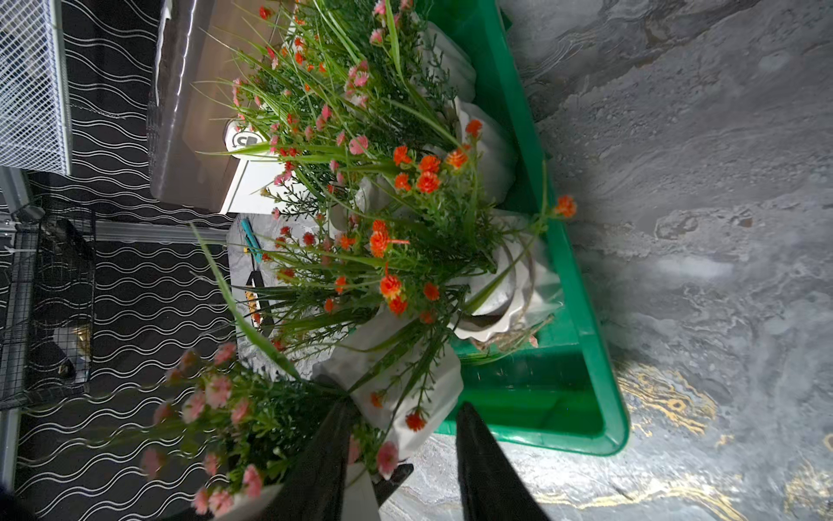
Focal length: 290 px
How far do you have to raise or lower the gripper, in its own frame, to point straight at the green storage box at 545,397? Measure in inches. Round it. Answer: Down: 4 in.
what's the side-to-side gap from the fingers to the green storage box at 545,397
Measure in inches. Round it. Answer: Right: 4 in.
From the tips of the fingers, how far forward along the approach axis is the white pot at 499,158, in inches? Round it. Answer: 7 in.
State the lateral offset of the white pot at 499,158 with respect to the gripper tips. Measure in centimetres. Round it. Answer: Right: 7 cm.
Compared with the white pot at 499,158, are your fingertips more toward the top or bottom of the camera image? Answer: Bottom.
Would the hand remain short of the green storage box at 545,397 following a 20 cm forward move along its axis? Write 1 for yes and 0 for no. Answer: 0
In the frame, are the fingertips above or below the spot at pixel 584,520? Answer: Above.
